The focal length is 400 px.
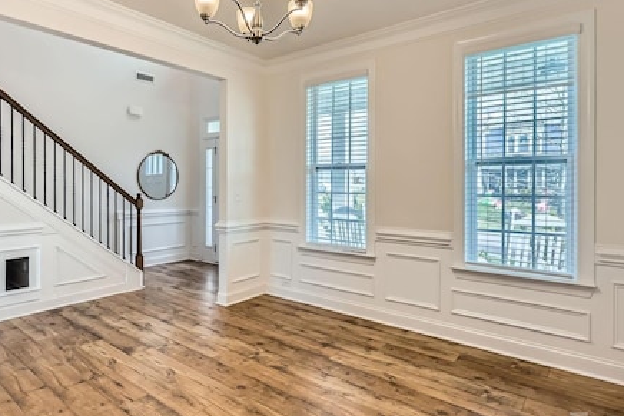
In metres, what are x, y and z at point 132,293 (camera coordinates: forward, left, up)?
(4.61, 2.19, -1.04)

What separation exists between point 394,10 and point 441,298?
250 centimetres

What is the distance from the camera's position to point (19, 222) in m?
3.64

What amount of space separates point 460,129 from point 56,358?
3.71m

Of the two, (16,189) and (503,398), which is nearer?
(503,398)

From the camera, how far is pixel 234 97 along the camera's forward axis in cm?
428

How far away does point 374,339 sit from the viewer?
3600 mm

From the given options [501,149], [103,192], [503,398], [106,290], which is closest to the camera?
[503,398]

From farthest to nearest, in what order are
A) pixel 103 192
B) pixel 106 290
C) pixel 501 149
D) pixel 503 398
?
pixel 103 192
pixel 106 290
pixel 501 149
pixel 503 398

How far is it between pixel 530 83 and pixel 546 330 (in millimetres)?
1859

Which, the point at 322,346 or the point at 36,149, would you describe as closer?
the point at 322,346

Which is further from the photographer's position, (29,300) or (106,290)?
(106,290)

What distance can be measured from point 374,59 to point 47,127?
157 inches

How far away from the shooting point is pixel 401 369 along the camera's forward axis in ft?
10.0

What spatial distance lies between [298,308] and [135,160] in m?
3.55

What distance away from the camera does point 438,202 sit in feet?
12.0

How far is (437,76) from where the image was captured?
11.8ft

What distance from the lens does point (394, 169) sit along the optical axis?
386 cm

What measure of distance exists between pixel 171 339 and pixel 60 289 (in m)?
1.68

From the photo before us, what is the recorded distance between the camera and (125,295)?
4.54 meters

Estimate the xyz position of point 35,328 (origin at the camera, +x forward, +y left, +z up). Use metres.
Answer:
(3.40, 2.56, -1.11)

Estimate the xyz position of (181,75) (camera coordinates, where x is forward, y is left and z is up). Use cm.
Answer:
(658, 230, 233)

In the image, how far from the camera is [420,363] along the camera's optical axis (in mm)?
3174
